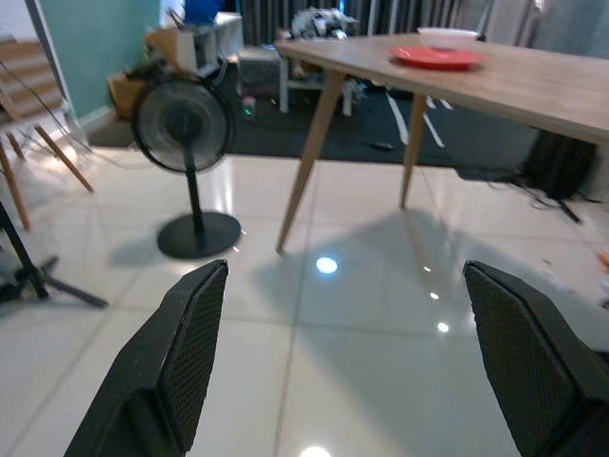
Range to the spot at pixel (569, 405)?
2.6 in
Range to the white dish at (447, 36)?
34.4 in
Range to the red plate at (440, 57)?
31.4 in
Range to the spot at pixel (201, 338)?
3.3 in
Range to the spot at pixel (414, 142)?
52.6 in
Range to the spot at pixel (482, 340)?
4.4 in
